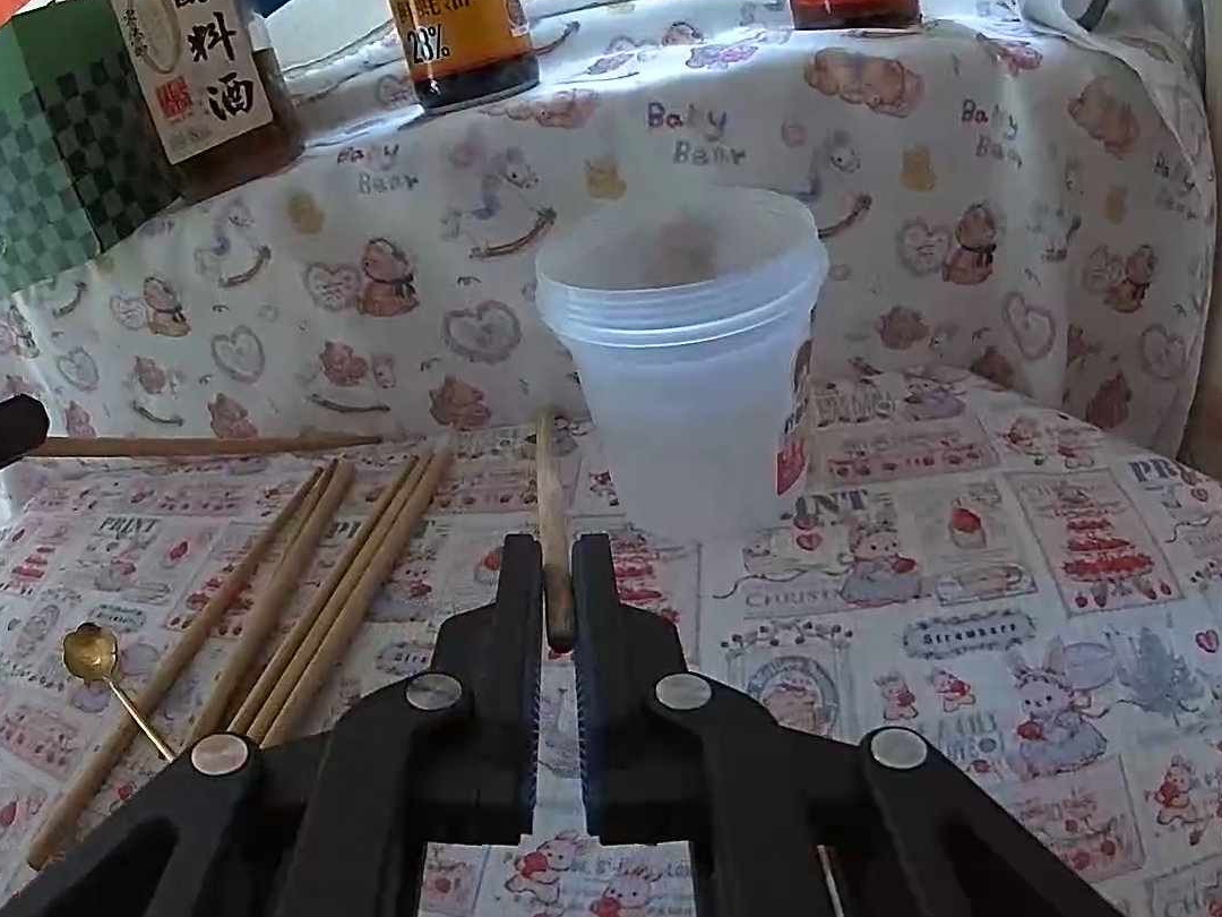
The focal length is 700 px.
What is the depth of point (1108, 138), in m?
0.215
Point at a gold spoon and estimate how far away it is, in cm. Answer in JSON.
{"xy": [92, 651], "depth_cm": 23.2}
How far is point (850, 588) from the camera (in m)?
0.205
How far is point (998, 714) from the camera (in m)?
0.147
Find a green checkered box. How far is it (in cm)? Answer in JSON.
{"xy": [29, 161], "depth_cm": 25.6}
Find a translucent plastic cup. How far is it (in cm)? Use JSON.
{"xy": [682, 299], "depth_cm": 18.6}
